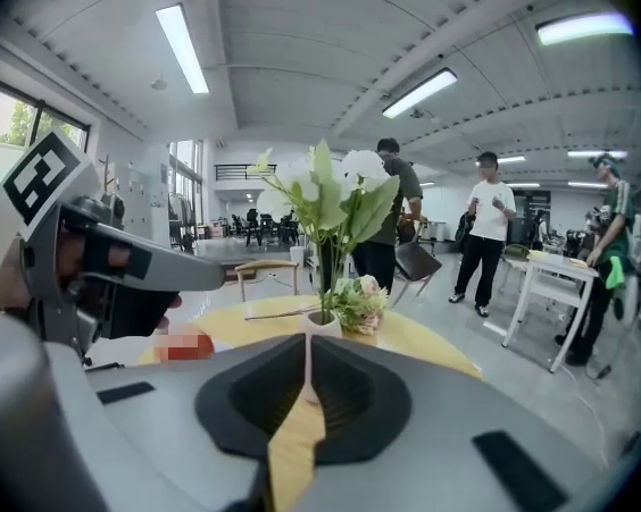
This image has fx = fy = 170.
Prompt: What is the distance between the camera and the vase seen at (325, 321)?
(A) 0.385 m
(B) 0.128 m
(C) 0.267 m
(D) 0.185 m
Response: D

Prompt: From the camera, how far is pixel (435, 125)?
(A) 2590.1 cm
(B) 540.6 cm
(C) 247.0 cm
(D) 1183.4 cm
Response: C

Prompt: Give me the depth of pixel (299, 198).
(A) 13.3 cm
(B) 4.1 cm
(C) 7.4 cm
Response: A

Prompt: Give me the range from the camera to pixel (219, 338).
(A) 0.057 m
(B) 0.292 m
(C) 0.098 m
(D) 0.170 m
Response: B

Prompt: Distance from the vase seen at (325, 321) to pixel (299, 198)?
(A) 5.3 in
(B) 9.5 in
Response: A

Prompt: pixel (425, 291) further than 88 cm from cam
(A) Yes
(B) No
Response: A

